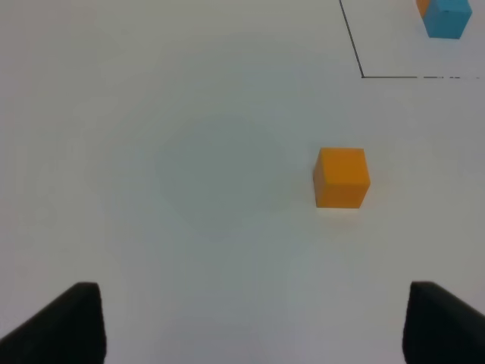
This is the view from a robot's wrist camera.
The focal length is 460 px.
**depth check: the cyan cube located at x=447, y=17 vs the orange block located at x=341, y=174, which is farther**
The cyan cube.

**Quick check: width of the orange block located at x=341, y=174?**
4.2 cm.

